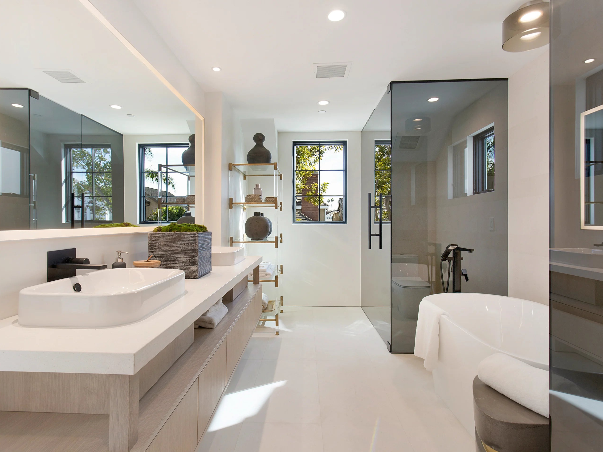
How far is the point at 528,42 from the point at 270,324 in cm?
321

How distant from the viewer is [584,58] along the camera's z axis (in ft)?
2.33

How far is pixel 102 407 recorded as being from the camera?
2.98 feet

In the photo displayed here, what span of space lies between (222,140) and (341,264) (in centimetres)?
235

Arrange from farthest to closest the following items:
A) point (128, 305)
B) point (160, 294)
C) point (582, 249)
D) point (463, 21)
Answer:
1. point (463, 21)
2. point (160, 294)
3. point (128, 305)
4. point (582, 249)

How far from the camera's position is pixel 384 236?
319cm

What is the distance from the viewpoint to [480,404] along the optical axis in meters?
1.31

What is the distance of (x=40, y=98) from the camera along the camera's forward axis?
110 cm

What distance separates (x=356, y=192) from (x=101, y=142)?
10.9ft

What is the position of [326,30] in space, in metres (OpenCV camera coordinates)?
(0.16, -1.25, 2.00)

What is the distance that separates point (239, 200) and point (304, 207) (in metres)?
1.16

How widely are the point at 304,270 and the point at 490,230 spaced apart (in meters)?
2.30

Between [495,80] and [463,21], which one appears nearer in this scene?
[463,21]

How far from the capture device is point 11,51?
993mm

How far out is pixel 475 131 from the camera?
275 centimetres

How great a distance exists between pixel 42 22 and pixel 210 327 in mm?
1431

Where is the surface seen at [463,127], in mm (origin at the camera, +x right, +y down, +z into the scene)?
(1397, -851, 2764)

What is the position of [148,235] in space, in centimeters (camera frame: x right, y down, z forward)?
(-98, 6, 195)

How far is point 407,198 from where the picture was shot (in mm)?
2815

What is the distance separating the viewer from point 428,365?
2085 millimetres

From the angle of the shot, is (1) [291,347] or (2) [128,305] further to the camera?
(1) [291,347]

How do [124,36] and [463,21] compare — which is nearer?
[124,36]

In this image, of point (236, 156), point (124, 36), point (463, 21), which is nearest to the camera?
point (124, 36)
